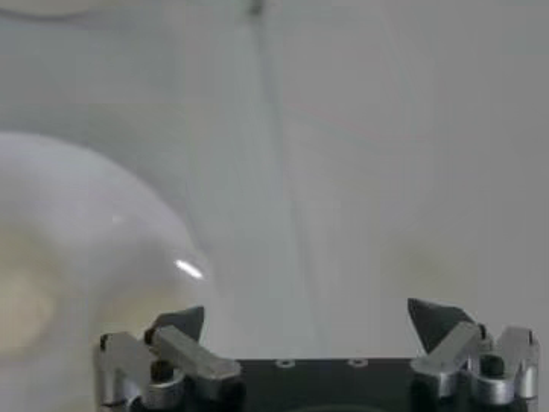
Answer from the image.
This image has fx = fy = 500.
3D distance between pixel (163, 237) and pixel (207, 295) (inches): 2.9
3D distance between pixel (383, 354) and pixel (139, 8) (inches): 17.5
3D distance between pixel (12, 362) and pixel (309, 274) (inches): 13.6
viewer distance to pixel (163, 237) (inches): 16.8
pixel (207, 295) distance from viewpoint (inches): 18.2
